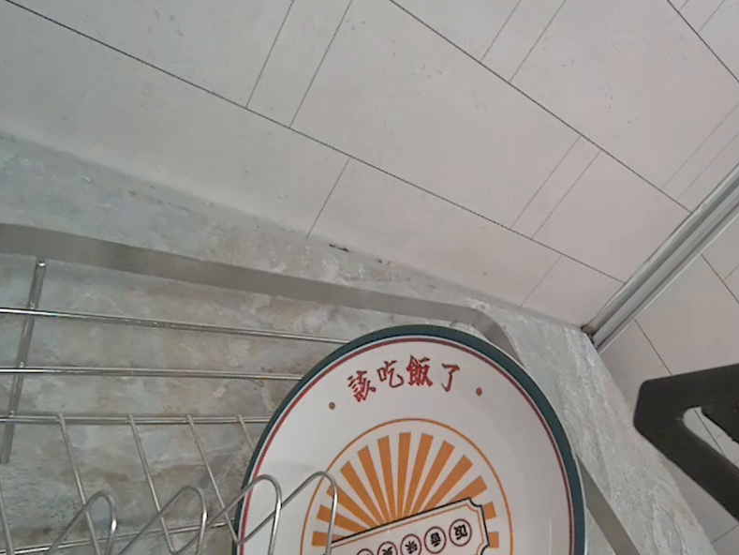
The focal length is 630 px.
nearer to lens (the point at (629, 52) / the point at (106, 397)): the point at (106, 397)
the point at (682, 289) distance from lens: 800 mm
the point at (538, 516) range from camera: 288 mm
